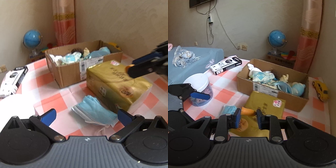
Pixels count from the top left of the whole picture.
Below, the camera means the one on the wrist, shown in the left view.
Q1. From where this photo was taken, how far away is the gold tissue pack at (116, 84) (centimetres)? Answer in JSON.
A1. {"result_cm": 17.3}

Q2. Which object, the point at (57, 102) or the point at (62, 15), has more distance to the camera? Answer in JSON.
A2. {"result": "point at (62, 15)"}

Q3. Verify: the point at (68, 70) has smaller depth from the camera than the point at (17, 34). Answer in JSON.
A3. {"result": true}

